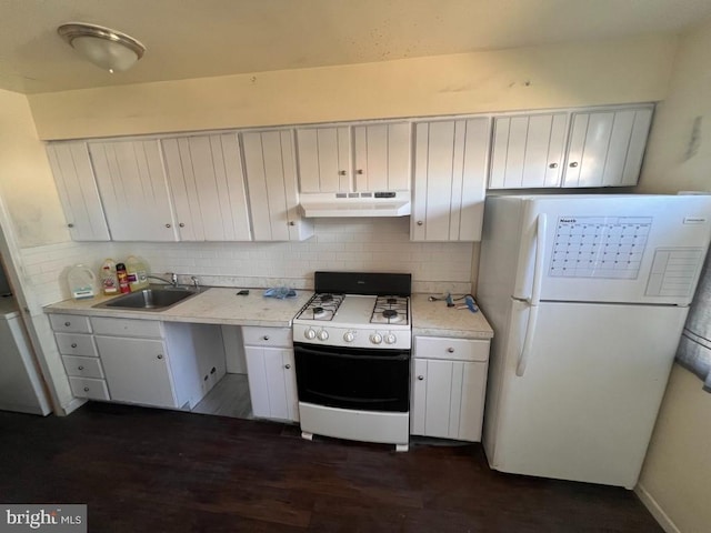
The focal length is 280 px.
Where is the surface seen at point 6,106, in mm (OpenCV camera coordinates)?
(-2426, -1114, 1960)

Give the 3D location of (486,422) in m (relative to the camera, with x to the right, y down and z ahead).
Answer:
(0.85, 1.01, 1.83)

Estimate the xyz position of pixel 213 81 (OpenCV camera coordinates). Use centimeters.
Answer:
(-94, -123, 188)

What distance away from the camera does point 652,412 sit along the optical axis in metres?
1.46

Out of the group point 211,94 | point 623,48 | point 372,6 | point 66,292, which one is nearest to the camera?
point 372,6

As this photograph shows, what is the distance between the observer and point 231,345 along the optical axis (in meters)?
2.75

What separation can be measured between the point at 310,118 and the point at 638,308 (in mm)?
2054

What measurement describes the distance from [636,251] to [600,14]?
111cm

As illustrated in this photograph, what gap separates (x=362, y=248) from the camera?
2277mm

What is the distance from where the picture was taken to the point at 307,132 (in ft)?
6.11

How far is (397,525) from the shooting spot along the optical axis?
58.6 inches

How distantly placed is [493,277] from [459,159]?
0.76 meters

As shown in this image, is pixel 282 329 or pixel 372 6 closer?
pixel 372 6

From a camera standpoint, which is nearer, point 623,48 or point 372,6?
point 372,6

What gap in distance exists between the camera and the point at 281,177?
1.96 metres

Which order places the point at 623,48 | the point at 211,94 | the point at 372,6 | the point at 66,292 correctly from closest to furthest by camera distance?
the point at 372,6
the point at 623,48
the point at 211,94
the point at 66,292

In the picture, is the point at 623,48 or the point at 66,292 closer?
the point at 623,48

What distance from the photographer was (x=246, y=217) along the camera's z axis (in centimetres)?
208

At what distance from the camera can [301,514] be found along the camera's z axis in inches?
61.0

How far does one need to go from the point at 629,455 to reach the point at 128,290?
368 centimetres

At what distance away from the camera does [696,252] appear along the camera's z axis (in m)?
1.25

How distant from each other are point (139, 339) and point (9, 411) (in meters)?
1.42

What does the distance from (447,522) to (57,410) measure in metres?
2.99
